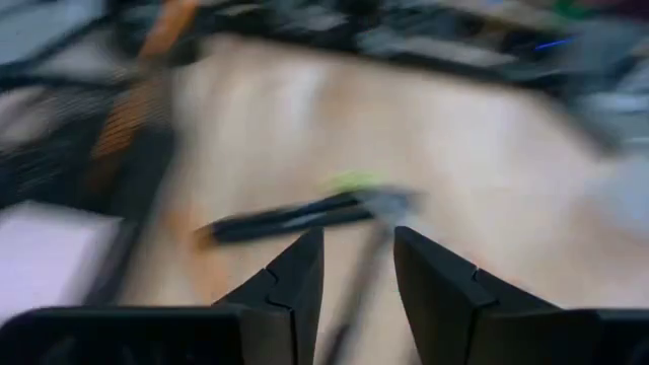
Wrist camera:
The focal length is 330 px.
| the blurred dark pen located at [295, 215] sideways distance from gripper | left: 0.034 metres |
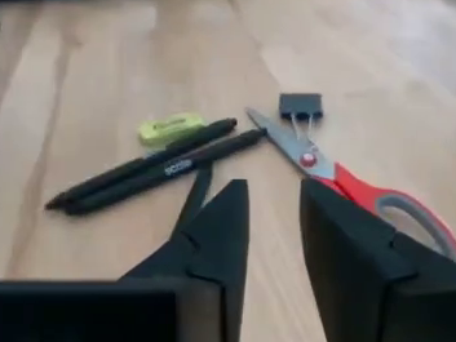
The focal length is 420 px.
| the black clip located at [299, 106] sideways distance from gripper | right: 0.041 metres |
